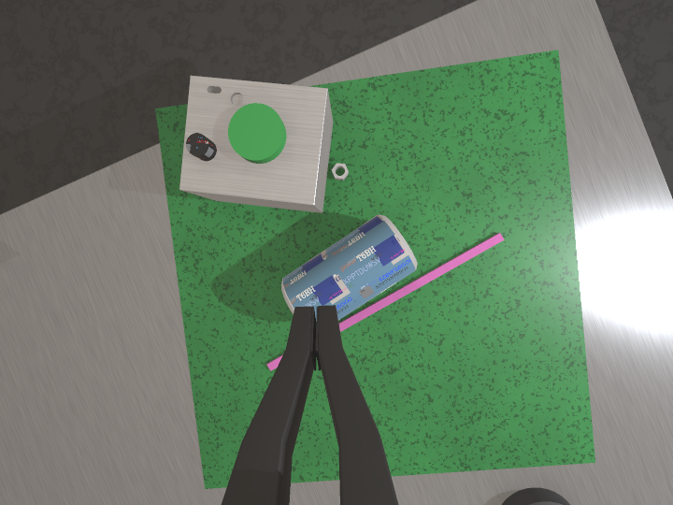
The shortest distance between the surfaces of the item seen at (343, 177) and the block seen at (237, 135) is 5 mm.
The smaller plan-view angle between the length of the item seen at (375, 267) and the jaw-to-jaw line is 31°.
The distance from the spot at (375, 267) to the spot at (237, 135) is 163 mm.
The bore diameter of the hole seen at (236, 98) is 11 mm.
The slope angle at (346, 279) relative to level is 0°.
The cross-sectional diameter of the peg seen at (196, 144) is 19 mm.
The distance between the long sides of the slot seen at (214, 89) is 6 mm.
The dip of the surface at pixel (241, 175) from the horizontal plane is 0°.
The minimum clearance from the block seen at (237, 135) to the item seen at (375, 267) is 37 mm.
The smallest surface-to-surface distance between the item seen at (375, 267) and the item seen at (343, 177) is 57 mm.
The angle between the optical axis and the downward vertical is 4°.
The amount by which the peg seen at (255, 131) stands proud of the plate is 10 mm.
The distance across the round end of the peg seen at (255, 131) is 47 mm.
